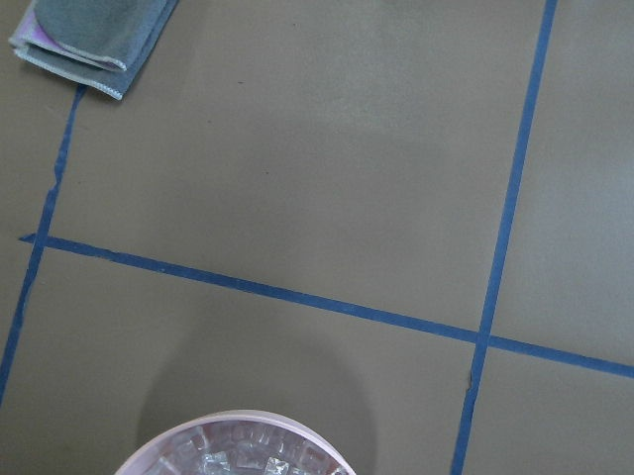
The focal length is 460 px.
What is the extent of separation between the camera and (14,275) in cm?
40.6

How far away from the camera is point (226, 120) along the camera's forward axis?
1.370 ft

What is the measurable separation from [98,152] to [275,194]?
165 millimetres

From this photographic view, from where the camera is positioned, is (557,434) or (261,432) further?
(557,434)

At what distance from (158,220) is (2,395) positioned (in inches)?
8.00

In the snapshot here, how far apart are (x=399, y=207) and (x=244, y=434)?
0.750 feet

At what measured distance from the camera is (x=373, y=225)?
41.1cm

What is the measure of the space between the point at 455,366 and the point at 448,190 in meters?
0.16

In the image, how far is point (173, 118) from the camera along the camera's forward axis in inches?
16.43

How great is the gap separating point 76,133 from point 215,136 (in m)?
0.13

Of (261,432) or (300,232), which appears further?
(300,232)

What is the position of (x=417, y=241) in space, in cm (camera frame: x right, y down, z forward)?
(8.9, 0.5, 41.0)

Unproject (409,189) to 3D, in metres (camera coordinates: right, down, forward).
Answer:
(0.082, -0.042, 0.413)

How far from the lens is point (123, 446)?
395mm

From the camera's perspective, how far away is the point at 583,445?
398 mm

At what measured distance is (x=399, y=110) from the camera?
1.373 ft

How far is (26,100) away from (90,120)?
63 millimetres

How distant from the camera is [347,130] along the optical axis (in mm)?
417

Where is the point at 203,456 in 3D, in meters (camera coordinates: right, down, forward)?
(-0.088, 0.169, 0.350)

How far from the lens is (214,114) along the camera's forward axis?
1.371 feet
